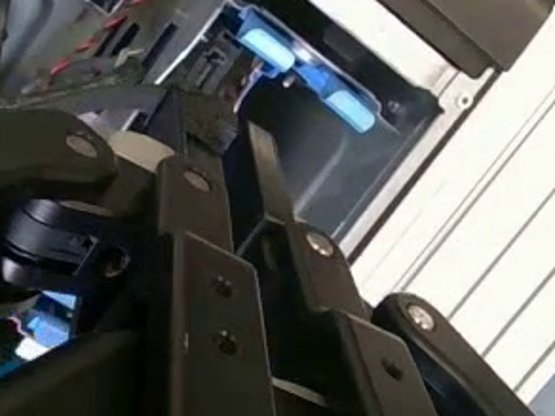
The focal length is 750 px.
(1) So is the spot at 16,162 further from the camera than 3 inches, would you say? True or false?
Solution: True.
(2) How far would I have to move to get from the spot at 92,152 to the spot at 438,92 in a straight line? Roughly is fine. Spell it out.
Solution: Five inches.
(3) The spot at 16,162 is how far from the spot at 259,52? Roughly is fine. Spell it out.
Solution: Five inches.
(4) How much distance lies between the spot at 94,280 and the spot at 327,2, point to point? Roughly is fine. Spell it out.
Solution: Four inches.
